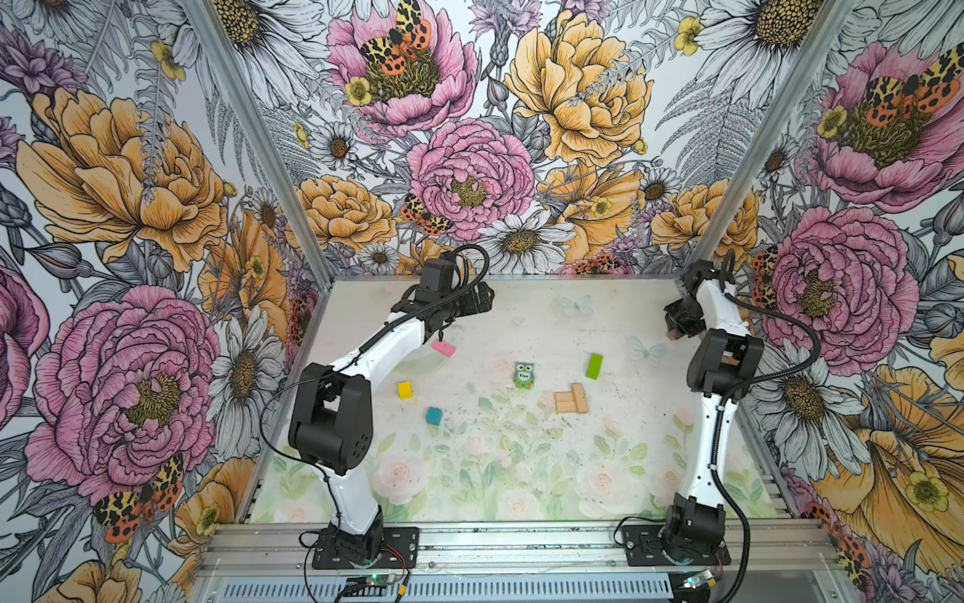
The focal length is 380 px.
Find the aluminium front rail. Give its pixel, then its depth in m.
(453, 565), 0.743 m
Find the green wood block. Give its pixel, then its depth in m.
(594, 361), 1.015 m
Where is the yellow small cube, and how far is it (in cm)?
(405, 388), 97.0 cm
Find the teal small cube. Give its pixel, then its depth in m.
(434, 416), 0.934 m
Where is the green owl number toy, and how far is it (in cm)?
(523, 376), 98.6 cm
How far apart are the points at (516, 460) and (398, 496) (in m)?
0.267
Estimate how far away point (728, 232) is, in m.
1.086
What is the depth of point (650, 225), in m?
1.133
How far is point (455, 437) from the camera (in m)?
0.904
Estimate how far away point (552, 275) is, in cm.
128.5
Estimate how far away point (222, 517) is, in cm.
79.6
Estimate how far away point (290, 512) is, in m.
0.797
